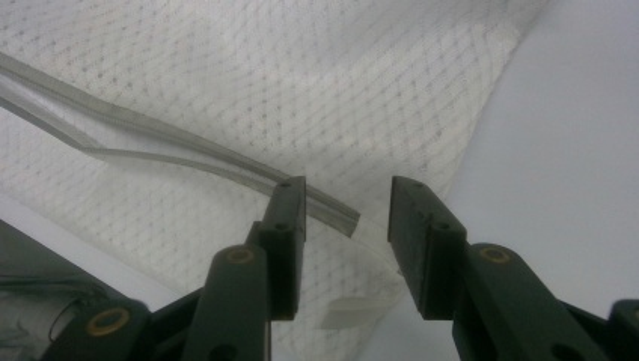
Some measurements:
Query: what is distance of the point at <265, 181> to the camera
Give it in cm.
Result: 14.9 cm.
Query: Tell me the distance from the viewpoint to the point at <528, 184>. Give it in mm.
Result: 140 mm.
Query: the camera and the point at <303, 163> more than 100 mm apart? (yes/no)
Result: Yes.
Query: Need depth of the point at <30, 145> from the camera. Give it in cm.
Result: 16.7 cm.
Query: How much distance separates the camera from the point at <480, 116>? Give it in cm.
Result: 13.9 cm.
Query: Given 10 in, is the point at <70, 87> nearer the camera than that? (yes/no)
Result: Yes.
